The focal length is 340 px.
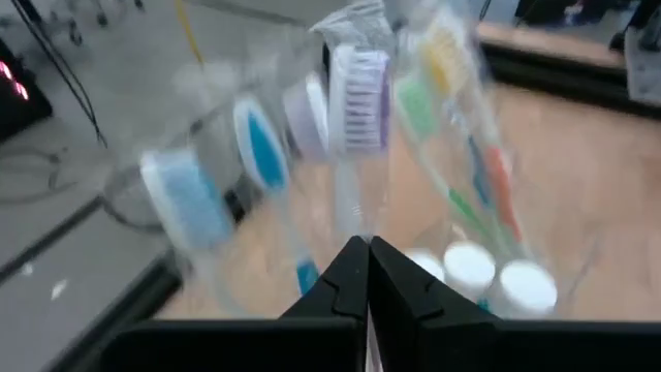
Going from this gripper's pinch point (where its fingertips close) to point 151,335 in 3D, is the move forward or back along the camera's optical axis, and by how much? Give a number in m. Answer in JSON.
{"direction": "back", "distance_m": 0.074}

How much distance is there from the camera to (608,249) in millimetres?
254

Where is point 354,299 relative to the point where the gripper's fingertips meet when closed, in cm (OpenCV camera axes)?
(-0.6, 0.3, -4.4)

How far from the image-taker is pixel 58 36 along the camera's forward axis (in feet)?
7.986

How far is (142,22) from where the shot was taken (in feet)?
8.657

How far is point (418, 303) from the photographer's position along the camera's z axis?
0.209 feet

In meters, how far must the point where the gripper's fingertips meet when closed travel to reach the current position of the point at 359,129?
0.041

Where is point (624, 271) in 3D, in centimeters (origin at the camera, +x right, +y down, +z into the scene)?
(21.3, 6.0, 24.2)

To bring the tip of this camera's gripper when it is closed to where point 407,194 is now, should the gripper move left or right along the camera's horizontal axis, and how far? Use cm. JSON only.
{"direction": "right", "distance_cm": 5.5}

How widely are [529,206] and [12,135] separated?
2339mm

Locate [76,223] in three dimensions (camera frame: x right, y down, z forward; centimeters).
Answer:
(-102.5, 13.8, 132.4)

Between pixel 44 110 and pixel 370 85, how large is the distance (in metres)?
2.352

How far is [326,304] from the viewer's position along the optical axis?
0.064 metres

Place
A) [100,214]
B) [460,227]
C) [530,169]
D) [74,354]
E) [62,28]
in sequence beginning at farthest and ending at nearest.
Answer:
[62,28] > [100,214] > [530,169] > [460,227] > [74,354]

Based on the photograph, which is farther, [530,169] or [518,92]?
[518,92]

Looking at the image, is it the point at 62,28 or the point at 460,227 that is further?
the point at 62,28

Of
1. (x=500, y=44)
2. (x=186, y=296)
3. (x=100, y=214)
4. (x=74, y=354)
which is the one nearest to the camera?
(x=74, y=354)

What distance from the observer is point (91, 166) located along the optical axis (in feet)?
5.059

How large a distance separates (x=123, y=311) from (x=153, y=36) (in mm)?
2826

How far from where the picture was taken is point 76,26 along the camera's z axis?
8.543ft

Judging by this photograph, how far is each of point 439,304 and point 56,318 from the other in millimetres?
1415

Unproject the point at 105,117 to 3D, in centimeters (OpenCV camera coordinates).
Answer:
(-123.9, -39.2, 180.5)

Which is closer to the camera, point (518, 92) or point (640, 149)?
point (640, 149)

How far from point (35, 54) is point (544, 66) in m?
3.067

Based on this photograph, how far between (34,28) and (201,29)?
3.637ft

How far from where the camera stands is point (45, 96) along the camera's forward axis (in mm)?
1956

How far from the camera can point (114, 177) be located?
4.887ft
